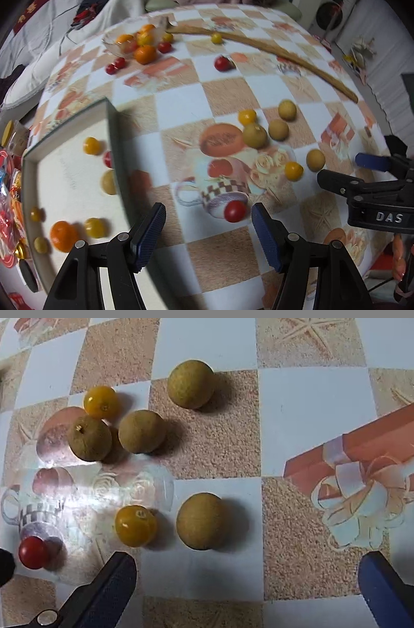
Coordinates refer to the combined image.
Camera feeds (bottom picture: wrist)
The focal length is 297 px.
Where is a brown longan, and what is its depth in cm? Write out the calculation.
Pixel: (202, 520)
Edges: (202, 493), (202, 550)
Apparent size = 550 - 493 = 57 px
Actual size ≈ 2.7 cm
Distance = focal length × actual size / apparent size = 297 × 2.7 / 57 = 14.1 cm
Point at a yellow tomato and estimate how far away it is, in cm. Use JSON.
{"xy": [102, 402], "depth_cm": 15.6}
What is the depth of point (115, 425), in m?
0.168
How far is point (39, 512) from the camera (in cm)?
16.3
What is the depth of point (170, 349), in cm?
17.5
